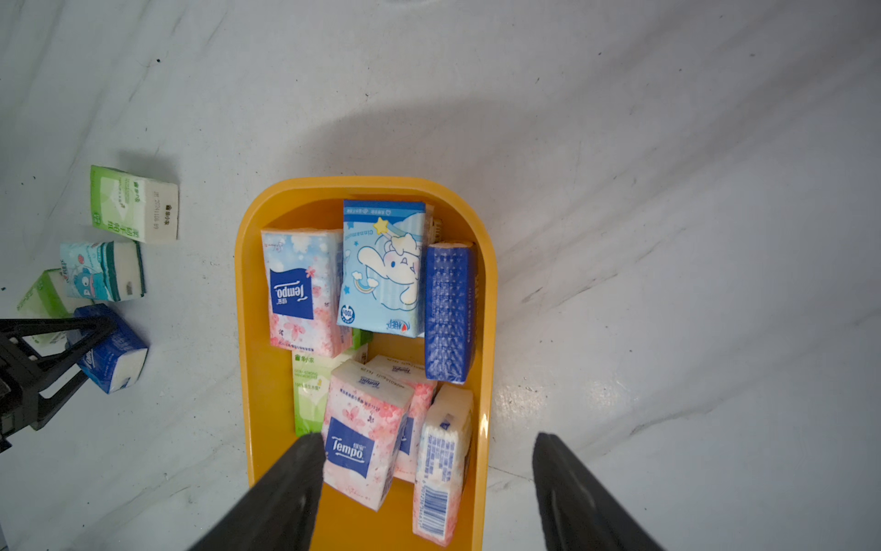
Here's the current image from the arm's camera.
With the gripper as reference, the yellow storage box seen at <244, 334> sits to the left.
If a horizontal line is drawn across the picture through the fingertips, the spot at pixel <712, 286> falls above it.
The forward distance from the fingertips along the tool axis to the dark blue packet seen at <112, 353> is 6.8 in.
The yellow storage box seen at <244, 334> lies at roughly 7.9 in from the camera.
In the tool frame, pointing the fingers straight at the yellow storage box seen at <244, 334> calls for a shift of 4.8 in left and 1.3 in down.
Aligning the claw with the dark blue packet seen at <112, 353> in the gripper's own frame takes 12.3 in left and 4.3 in down.
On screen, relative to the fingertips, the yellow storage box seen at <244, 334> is higher.
